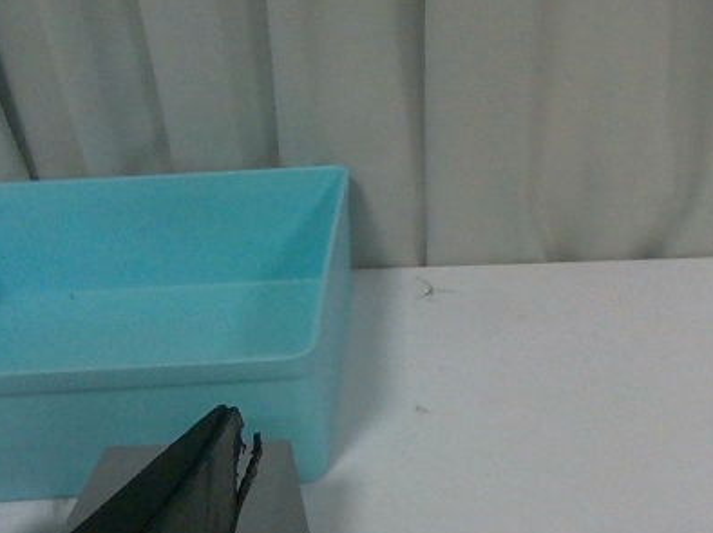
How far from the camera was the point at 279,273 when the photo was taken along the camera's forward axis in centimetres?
61.7

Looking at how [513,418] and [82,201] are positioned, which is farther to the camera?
[82,201]

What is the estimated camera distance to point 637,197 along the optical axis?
574 mm

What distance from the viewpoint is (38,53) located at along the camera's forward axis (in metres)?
0.560

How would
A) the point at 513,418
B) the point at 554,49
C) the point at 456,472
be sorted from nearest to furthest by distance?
1. the point at 456,472
2. the point at 513,418
3. the point at 554,49

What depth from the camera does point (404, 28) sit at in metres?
0.511

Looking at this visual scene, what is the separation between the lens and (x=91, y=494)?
0.333 metres

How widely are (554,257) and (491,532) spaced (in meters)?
0.287

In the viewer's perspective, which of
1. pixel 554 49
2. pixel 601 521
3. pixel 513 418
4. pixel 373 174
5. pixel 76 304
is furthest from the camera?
pixel 76 304

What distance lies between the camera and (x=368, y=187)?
0.588 meters

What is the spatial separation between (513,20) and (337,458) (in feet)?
1.031

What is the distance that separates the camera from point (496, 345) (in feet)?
1.725

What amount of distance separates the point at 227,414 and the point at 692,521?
37.0 centimetres

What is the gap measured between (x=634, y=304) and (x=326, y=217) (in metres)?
0.256

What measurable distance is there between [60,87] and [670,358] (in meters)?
0.497

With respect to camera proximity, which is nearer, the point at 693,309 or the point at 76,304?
the point at 693,309

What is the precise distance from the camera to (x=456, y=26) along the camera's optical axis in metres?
0.491

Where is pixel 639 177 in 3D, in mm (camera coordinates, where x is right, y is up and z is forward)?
(230, 72, 562)

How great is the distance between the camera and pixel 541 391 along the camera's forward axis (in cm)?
48.2

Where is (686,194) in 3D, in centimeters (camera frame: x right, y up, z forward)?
(27.4, 6.0, 56.8)

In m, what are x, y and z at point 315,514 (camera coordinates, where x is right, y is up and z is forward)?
(-0.022, -0.141, 0.419)

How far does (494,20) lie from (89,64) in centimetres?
29.2
